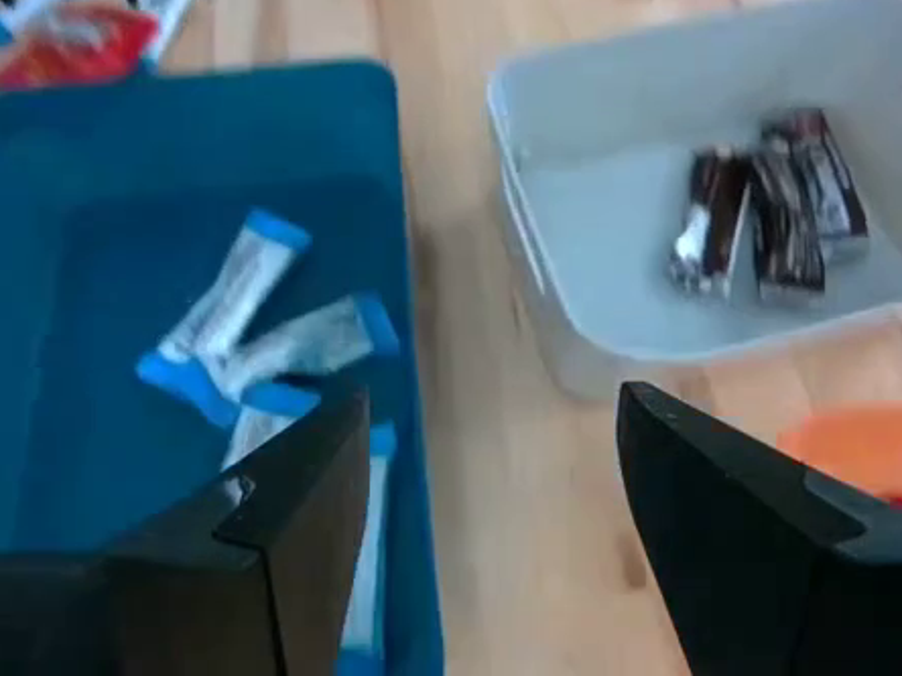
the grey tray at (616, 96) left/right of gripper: Right.
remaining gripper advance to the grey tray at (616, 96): 22.0 cm.
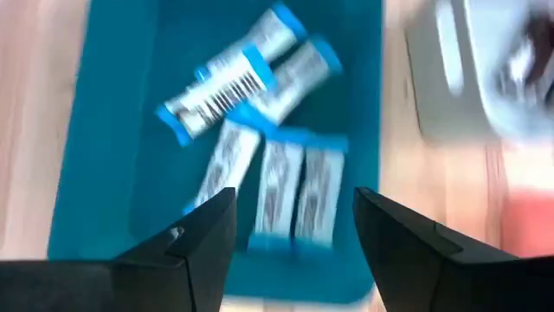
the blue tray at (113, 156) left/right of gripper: Left.
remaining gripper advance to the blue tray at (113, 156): 9.3 cm.
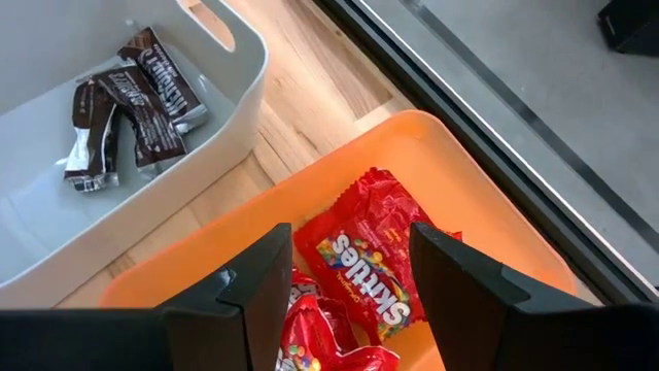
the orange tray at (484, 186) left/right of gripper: Right.
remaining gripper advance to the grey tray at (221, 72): 13.5 cm.
